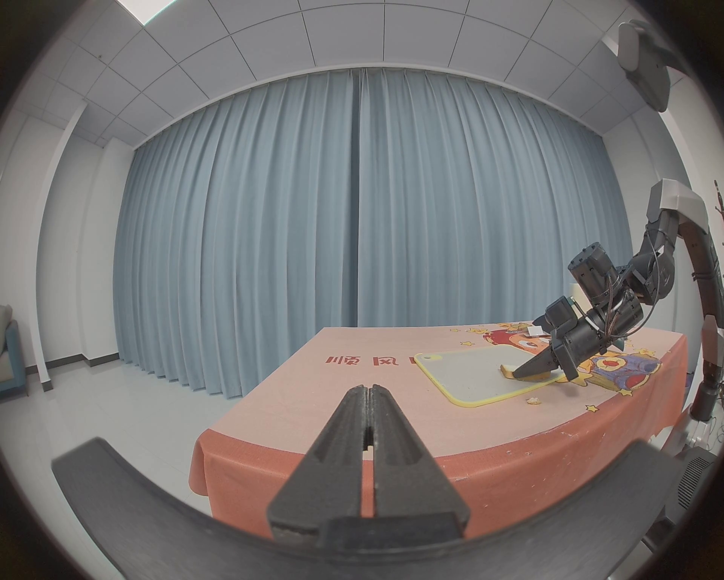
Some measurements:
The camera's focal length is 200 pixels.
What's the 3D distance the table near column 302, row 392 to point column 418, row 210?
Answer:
Going straight from the table near column 302, row 392 to point column 418, row 210 covers 47.8 in.
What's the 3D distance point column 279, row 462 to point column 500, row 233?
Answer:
Going straight from point column 279, row 462 to point column 500, row 233 covers 60.3 in.
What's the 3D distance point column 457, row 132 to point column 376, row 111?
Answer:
Going straight from point column 457, row 132 to point column 376, row 111 covers 25.1 in.
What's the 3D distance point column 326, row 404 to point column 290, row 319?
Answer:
Going straight from point column 326, row 404 to point column 290, row 319 covers 43.2 in.
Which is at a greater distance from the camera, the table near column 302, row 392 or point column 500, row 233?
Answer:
From the camera's viewpoint, the farther of the table near column 302, row 392 and point column 500, row 233 is point column 500, row 233.
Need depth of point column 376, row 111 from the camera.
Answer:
The camera depth at point column 376, row 111 is 46.5 in.
